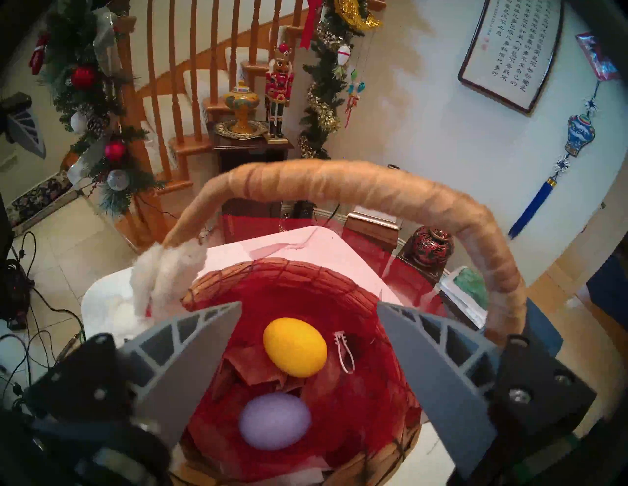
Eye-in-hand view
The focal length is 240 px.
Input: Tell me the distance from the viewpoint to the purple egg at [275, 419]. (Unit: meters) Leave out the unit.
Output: 0.150
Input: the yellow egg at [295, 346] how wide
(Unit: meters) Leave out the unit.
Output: 0.054
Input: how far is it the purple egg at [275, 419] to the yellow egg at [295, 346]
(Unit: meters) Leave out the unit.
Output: 0.051
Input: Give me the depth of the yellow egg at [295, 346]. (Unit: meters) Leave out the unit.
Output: 0.173
